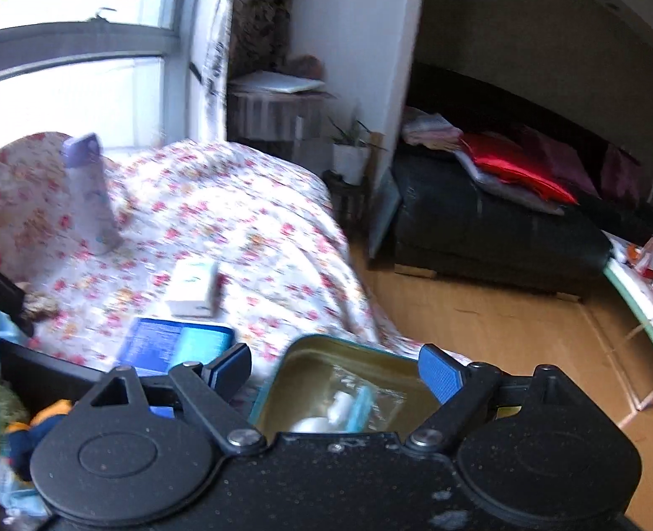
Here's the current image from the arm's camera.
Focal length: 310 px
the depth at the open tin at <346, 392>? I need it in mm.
269 millimetres.
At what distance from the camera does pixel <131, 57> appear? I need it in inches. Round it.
31 inches.
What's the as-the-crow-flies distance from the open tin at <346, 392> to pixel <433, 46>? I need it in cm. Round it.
244 centimetres.
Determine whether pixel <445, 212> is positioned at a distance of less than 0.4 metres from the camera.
No.
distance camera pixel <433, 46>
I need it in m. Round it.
1.81 metres.
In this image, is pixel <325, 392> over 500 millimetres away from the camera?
No.
